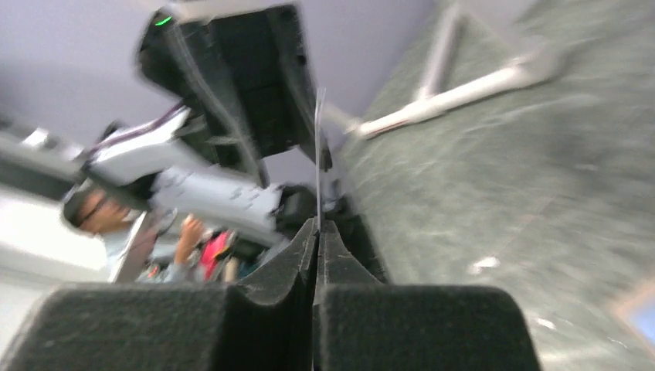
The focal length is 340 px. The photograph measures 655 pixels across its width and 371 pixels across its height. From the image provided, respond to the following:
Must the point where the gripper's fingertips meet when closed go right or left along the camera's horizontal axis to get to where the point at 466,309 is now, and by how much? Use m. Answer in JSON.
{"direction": "right", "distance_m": 0.018}

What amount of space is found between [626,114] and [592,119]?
0.087 ft

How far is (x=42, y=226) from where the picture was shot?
2528 mm

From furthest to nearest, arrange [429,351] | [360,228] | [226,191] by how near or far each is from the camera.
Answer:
1. [360,228]
2. [226,191]
3. [429,351]

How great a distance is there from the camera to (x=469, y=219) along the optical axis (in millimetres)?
389

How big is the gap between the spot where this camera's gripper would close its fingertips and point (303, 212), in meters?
0.384

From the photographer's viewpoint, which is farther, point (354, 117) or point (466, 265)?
point (354, 117)

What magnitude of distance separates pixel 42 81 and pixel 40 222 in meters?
2.510

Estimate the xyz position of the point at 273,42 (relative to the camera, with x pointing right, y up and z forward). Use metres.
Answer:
(-0.041, 0.096, 0.227)

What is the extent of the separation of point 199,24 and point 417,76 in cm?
49.8

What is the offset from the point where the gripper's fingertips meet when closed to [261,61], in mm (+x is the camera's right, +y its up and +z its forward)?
(-44, 103, 82)

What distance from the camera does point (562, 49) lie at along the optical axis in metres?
0.365

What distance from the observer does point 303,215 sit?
1.735 feet

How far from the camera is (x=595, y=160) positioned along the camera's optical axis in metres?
0.291

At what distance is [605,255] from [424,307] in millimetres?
306

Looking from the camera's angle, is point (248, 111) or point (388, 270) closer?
point (248, 111)

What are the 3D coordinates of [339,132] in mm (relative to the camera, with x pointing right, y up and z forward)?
(14, 126, 826)

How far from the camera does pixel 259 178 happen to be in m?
0.195

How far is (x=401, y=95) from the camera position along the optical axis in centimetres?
65.6

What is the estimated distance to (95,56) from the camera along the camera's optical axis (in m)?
0.676

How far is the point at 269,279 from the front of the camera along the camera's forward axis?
0.261 ft

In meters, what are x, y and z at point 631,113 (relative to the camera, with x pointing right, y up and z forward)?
(0.252, 0.060, 0.281)

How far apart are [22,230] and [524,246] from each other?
3316 millimetres

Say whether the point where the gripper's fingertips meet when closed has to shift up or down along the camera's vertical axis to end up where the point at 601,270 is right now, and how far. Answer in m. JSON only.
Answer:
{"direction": "down", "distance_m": 0.048}

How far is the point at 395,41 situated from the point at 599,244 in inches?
23.10

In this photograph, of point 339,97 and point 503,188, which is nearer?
point 503,188

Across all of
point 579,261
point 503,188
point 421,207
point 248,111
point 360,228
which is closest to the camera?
point 248,111
